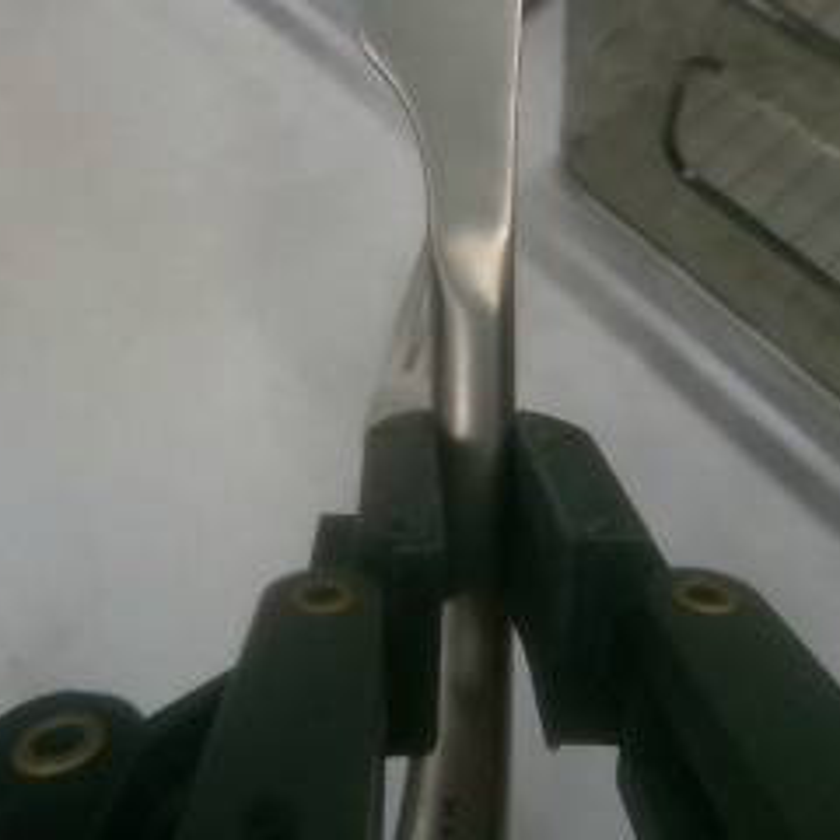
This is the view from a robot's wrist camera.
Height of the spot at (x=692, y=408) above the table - 0.0 cm
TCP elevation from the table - 6.4 cm
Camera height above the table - 17.3 cm
